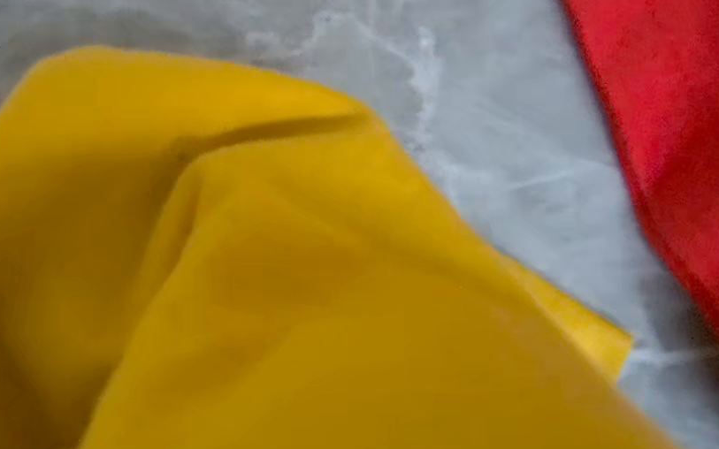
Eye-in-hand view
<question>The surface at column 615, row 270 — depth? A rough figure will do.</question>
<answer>13 centimeters</answer>
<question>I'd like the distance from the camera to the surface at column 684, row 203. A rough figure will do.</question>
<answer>13 centimeters</answer>
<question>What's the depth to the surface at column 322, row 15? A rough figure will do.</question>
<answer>13 centimeters</answer>
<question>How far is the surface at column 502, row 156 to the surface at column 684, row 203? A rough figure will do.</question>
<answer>3 centimeters</answer>
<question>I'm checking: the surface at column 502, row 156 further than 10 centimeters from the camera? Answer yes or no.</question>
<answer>Yes</answer>
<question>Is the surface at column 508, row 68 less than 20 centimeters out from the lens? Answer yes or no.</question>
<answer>Yes</answer>
